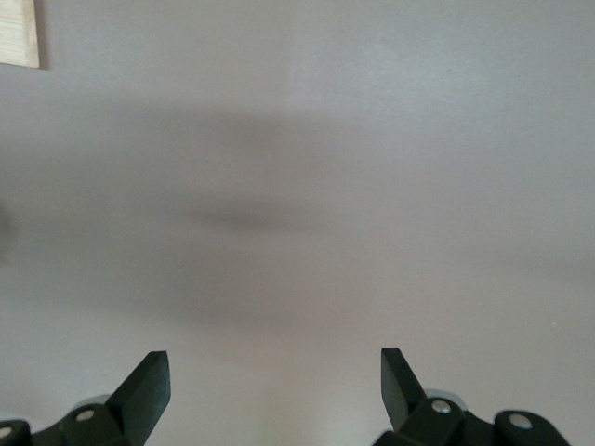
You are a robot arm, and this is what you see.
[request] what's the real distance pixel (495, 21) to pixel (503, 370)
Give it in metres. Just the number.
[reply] 0.418
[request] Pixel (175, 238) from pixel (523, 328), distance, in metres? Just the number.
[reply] 0.454
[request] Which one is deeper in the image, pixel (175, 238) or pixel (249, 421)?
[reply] pixel (249, 421)
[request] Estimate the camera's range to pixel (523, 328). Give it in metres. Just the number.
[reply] 0.450
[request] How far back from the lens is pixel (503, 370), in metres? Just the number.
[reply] 0.472
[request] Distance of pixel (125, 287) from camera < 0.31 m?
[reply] no
